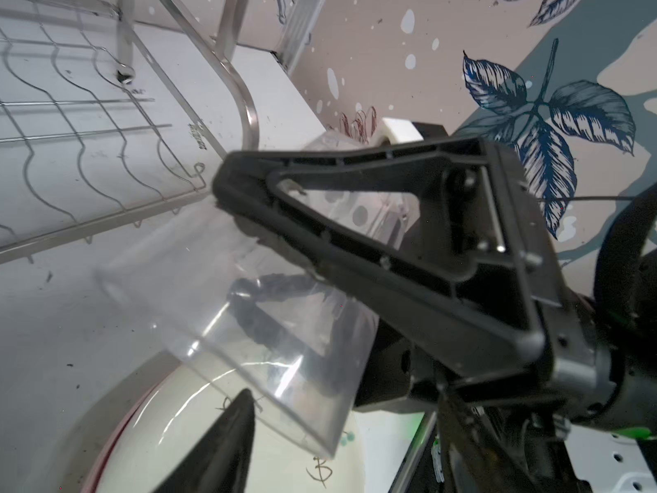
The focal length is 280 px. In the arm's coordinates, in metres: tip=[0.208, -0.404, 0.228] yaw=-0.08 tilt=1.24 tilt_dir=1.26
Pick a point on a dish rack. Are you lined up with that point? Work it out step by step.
Dish rack: at (81, 153)
Going straight down, the gripper lands at: (199, 456)
Offset right in the picture ≈ -0.194 m
Offset up in the picture ≈ 0.239 m
Picture right, in the arm's axes = (cos(yaw), sin(yaw)) = (cos(-0.08), sin(-0.08)) = (0.997, -0.080)
Picture up, in the arm's axes = (-sin(yaw), cos(yaw)) = (0.080, 0.997)
Move = offset right × picture right + offset up × picture up = -0.194 × (0.997, -0.080) + 0.239 × (0.080, 0.997) = (-0.174, 0.254) m
Target = tip + move = (0.208, -0.404) + (-0.174, 0.254) = (0.034, -0.150) m
Length of the move = √((-0.174)² + 0.254²) = 0.308 m
Lined up (within 0.02 m)? 0.308 ≥ 0.02, so no
